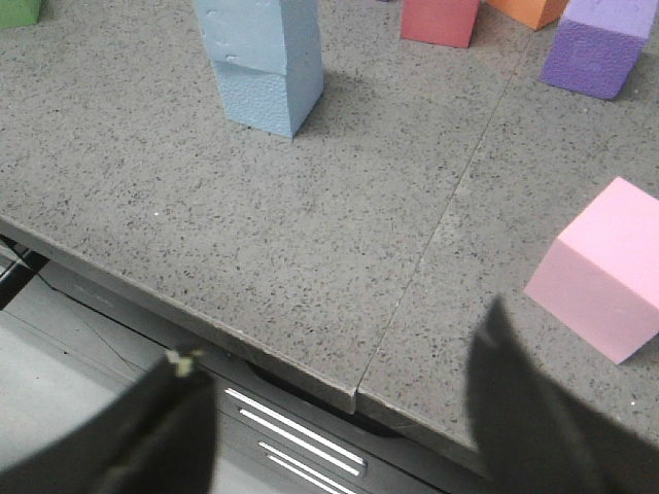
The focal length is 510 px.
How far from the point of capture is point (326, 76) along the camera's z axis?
0.429 meters

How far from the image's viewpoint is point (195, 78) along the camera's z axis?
0.433 metres

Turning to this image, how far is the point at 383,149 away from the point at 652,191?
0.185 metres

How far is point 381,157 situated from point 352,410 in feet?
0.588

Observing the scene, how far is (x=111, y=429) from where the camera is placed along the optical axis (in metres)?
0.078

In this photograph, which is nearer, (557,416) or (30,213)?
(557,416)

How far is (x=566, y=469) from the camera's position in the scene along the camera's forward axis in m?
0.069

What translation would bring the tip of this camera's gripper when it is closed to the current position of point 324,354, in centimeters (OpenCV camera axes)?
(-0.4, 3.6, 17.3)

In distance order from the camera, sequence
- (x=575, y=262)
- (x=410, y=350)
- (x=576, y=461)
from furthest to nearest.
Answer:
(x=410, y=350), (x=575, y=262), (x=576, y=461)

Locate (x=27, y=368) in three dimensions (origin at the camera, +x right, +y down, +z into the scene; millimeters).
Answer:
(-694, 311, 1188)

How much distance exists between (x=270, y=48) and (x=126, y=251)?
0.532 feet

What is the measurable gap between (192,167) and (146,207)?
0.045 meters

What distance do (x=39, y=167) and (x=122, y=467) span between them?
37.0 centimetres

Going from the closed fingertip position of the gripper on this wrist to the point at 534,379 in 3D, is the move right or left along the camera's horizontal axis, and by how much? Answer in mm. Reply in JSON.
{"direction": "right", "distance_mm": 34}

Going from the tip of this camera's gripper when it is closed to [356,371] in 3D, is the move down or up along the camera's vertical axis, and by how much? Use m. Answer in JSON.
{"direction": "down", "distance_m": 0.044}

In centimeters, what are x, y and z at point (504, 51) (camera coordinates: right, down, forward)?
(15.3, -15.8, 43.9)

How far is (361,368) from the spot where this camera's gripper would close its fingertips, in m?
0.174

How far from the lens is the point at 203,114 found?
408 millimetres

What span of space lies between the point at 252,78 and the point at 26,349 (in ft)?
3.770

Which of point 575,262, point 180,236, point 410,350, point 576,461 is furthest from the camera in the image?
point 180,236

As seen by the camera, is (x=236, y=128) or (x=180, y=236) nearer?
(x=180, y=236)

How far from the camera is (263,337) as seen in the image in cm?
29.7

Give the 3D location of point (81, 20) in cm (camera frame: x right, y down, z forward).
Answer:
(-23.3, -20.5, 48.7)

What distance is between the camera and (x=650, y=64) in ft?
1.393

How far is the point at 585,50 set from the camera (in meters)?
0.378

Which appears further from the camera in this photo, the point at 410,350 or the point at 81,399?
the point at 81,399

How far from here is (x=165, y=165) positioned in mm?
378
